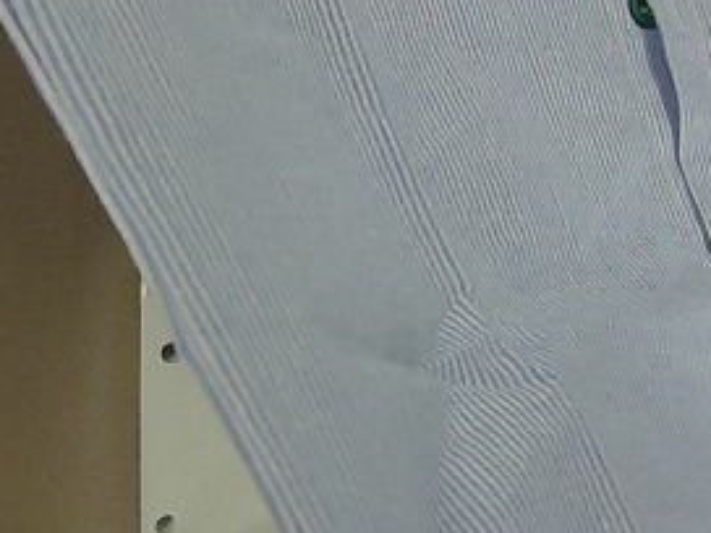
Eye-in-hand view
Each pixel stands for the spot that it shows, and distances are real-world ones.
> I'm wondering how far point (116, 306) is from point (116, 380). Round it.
1 inch
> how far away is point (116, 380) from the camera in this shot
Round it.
15 inches
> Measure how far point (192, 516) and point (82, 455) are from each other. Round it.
2 inches
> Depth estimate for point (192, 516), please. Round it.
16 inches
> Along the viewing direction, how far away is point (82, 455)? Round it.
16 inches
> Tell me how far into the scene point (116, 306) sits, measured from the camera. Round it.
15 inches
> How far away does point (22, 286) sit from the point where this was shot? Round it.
15 inches
